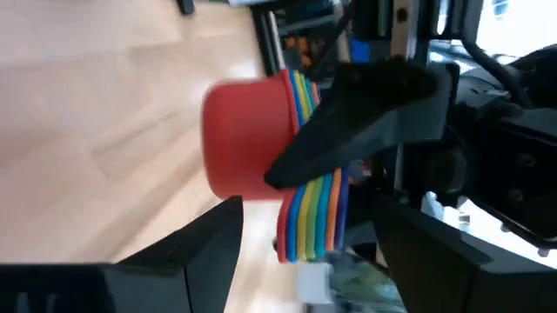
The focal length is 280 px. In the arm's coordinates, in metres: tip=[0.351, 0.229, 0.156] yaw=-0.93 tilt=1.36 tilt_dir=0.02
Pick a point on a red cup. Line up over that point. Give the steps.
Red cup: pixel (248, 135)
Spot straight below the gripper: (306, 205)
Error right in the picture: about -0.004 m
Error up in the picture: about 0.039 m
Picture right, in the arm's axes = (cos(yaw), sin(yaw)) = (cos(-0.93), sin(-0.93)) = (0.598, -0.802)
Picture up, in the arm's axes = (-sin(yaw), cos(yaw)) = (0.802, 0.598)
Move = error right * picture right + error up * picture up = -0.004 * (0.598, -0.802) + 0.039 * (0.802, 0.598) = (0.029, 0.027) m
Goal = tip + move = (0.351, 0.229) + (0.029, 0.027) = (0.380, 0.256) m
Distance to move = sqrt(0.029^2 + 0.027^2) = 0.040 m
Already lined up (within 0.02 m)? 0.040 >= 0.02, so no
